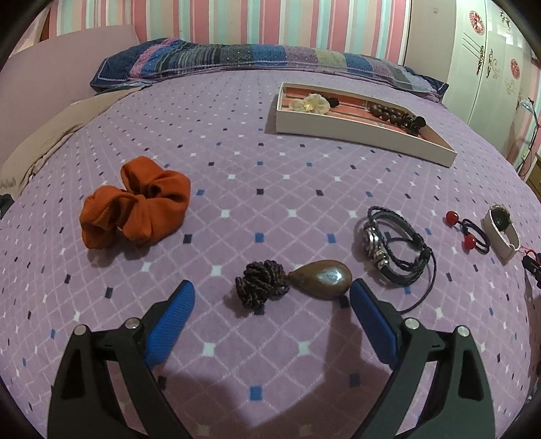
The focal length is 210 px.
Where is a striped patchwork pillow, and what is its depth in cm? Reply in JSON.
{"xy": [236, 59], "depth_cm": 77.2}
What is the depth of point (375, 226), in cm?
13.8
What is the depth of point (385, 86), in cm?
81.4
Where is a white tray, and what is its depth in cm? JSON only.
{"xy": [358, 130], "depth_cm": 25.7}
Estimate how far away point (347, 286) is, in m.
0.12
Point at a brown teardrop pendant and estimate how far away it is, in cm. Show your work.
Pixel: (321, 278)
Edges: (319, 260), (319, 299)
Apparent size = 299 - 260 = 39 px
Physical size ≈ 2.4 cm
Depth = focal length * physical size / apparent size = 210 * 2.4 / 39 = 12.9 cm
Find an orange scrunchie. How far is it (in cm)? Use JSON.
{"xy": [136, 205], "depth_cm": 11.3}
